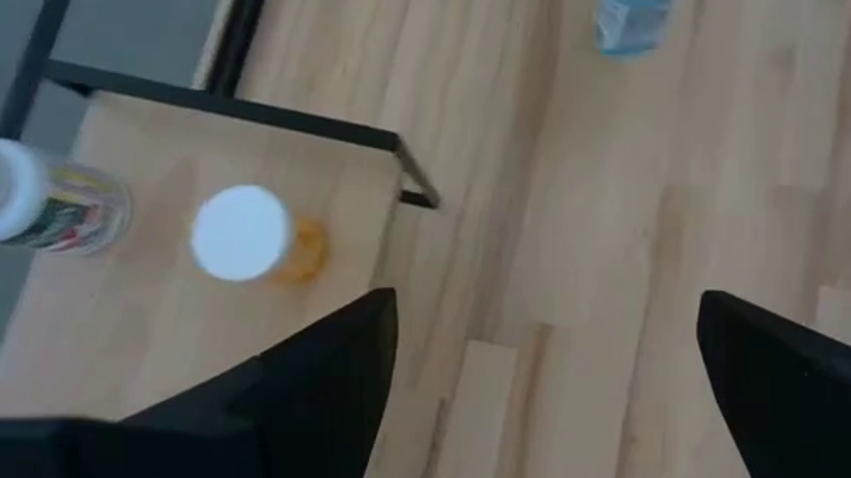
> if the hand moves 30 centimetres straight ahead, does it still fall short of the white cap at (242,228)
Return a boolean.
False
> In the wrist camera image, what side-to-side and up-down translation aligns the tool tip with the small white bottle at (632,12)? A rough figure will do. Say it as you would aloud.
Eight centimetres to the right, six centimetres up.
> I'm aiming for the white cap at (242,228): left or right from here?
Left.
